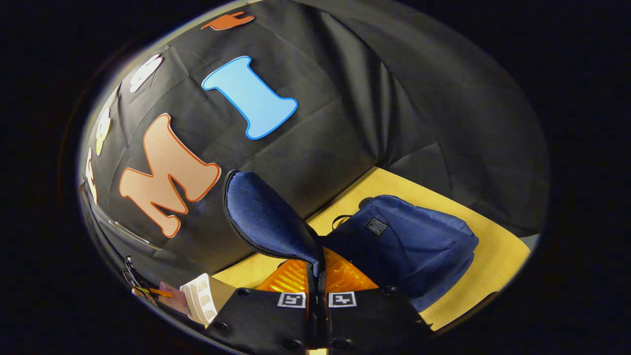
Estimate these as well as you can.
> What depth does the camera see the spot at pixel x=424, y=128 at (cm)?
42.8cm
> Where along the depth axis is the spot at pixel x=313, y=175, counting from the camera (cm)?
43.5cm
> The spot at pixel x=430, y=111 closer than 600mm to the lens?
yes
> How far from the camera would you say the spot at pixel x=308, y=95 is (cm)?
34.7cm
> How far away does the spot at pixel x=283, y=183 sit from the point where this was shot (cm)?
41.3cm
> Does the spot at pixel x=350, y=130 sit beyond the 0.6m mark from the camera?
no
